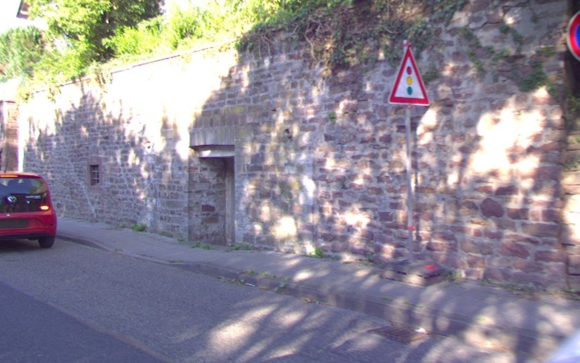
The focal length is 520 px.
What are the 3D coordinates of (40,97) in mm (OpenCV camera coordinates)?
(-7523, -2516, 17027)

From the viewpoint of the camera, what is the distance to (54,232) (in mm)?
10629

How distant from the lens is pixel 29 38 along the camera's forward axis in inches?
903

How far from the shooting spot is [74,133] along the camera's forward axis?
50.3 feet

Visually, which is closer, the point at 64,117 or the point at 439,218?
the point at 439,218

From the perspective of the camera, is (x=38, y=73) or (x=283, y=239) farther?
(x=38, y=73)

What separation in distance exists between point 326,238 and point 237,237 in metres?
4.05

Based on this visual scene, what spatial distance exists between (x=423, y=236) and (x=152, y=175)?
730 centimetres

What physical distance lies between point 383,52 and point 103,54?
1016cm

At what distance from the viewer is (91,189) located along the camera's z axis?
14.7 meters

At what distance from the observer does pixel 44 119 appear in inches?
669

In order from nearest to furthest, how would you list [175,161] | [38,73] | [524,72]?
1. [524,72]
2. [175,161]
3. [38,73]

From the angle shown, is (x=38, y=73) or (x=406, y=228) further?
(x=38, y=73)

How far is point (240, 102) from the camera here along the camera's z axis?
32.1ft

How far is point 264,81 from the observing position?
9.28 meters

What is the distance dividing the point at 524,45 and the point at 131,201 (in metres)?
10.0

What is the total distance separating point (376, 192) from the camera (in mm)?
7522

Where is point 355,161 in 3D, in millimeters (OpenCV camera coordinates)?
(996, -292, 7827)

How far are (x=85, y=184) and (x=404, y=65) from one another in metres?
11.3

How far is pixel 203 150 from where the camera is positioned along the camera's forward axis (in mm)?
11073

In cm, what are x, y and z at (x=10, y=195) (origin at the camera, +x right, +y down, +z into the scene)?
(-503, 22, 1027)

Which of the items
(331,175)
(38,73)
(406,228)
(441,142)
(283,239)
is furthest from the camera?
(38,73)

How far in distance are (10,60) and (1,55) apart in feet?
3.64
